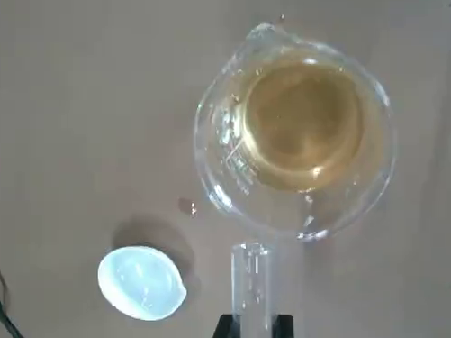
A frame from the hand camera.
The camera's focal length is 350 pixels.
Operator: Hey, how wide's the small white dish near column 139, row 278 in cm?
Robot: 6.6 cm
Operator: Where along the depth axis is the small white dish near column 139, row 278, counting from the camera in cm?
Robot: 26.7 cm
